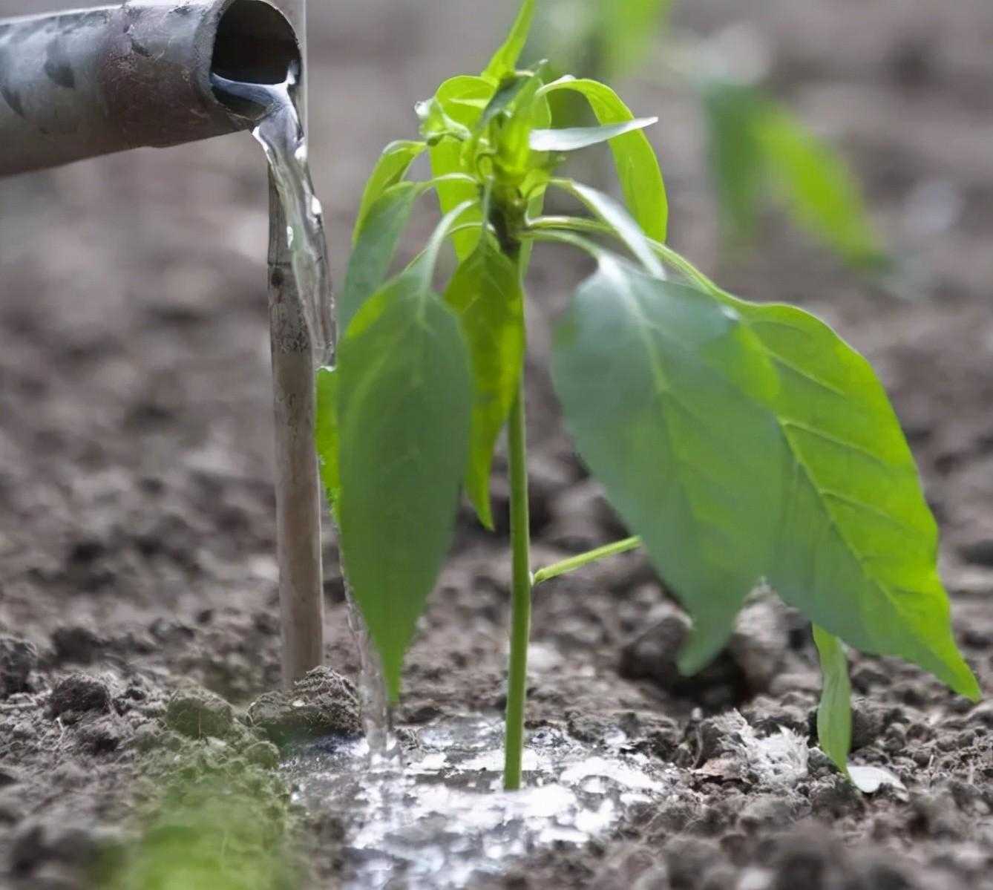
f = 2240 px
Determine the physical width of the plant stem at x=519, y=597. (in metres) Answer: 0.004
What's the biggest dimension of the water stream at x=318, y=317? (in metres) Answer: 0.156
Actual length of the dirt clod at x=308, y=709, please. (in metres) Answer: 0.027
